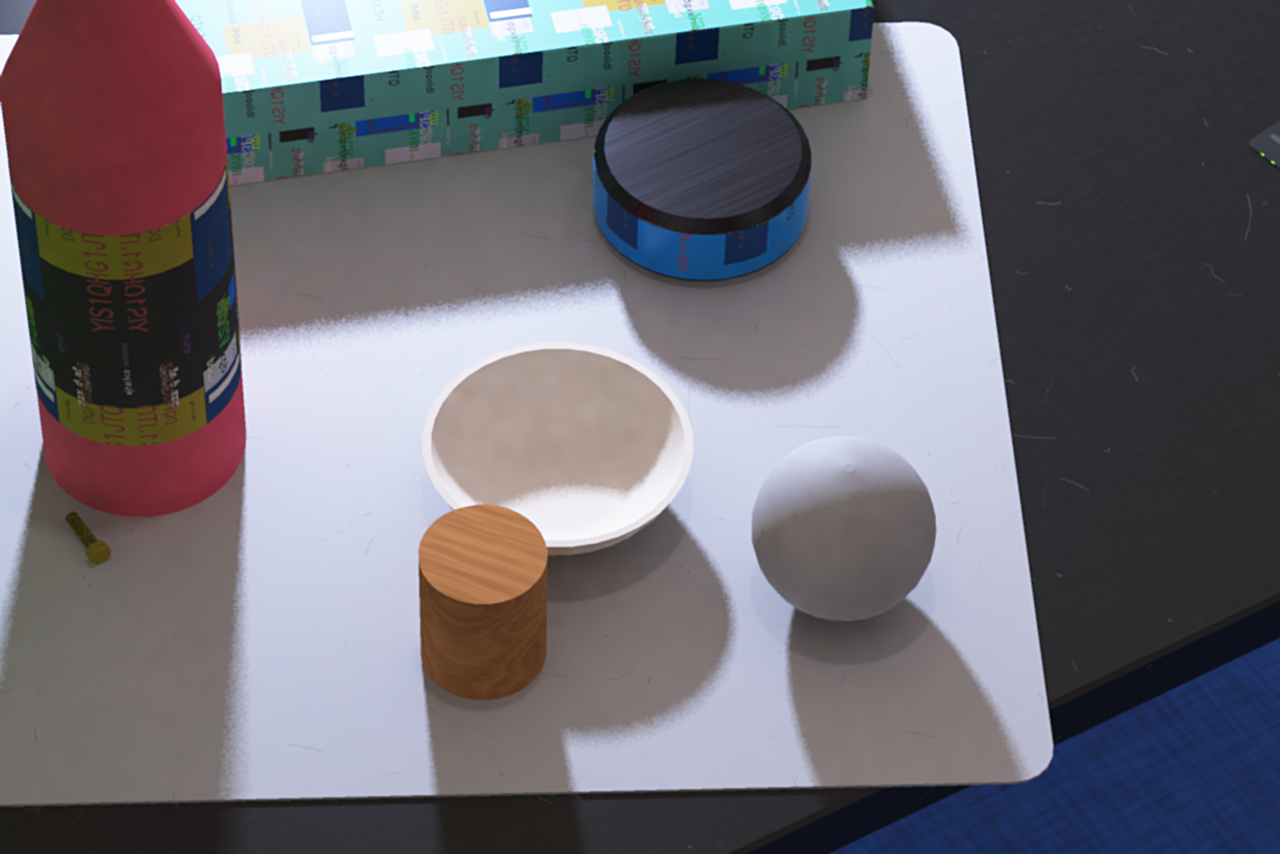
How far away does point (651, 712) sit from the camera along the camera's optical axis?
1.521 m

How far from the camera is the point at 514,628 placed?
4.911 feet

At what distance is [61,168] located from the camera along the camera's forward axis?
4.731 ft

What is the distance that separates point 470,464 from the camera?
1584 mm

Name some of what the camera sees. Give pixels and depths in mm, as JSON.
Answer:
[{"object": "bowl", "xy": [561, 442], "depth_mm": 1599}, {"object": "can", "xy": [701, 179], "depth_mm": 1648}]

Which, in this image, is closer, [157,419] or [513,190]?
[157,419]

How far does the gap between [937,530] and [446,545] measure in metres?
0.196

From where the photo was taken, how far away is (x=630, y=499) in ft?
5.182

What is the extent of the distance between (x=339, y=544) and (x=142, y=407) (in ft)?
0.305

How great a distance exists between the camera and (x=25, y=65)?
4.711ft

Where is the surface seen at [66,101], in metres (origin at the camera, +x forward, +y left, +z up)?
(1.428, 0.192, 0.109)

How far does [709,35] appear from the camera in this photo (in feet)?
5.522

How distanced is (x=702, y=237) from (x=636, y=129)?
0.190ft

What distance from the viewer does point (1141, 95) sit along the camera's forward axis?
173.7 centimetres

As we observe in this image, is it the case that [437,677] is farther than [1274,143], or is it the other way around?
[1274,143]

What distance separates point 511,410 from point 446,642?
0.127 meters

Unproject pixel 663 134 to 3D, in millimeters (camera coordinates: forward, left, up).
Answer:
(1664, -9, 114)
